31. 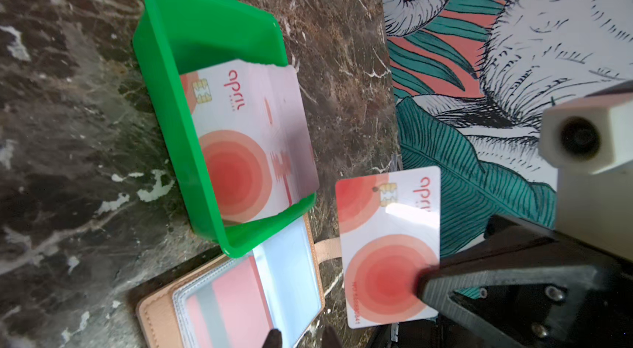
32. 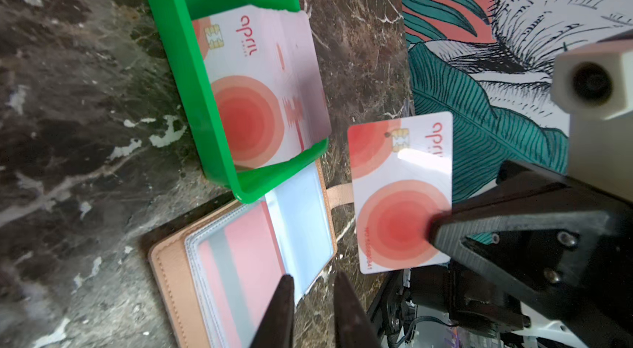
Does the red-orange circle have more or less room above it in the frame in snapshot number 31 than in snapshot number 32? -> more
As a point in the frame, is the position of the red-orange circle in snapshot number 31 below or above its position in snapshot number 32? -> below
